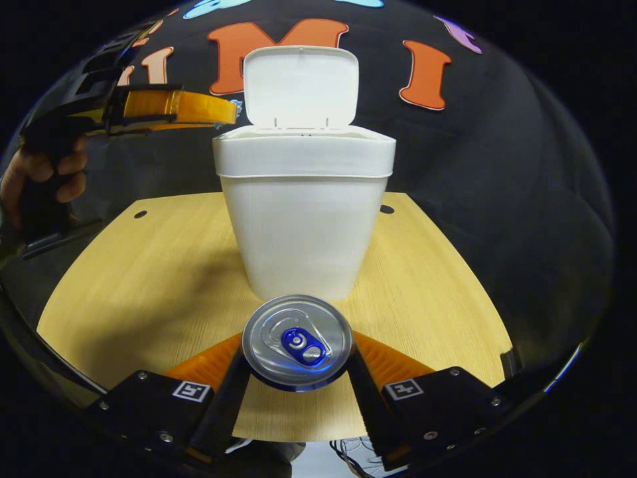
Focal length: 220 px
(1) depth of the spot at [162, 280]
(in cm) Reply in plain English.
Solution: The depth of the spot at [162, 280] is 33.2 centimeters.
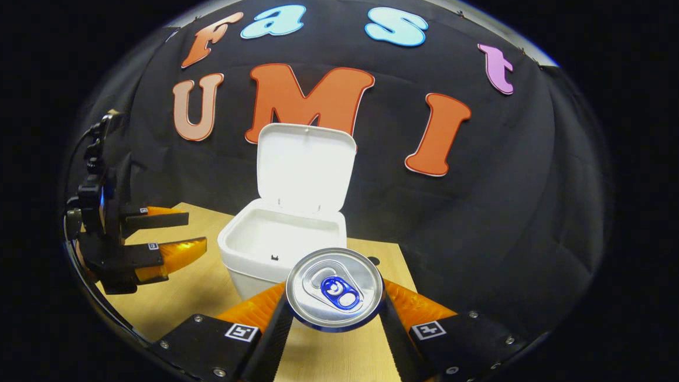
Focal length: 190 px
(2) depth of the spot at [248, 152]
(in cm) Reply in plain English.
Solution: The depth of the spot at [248, 152] is 53.3 centimeters.
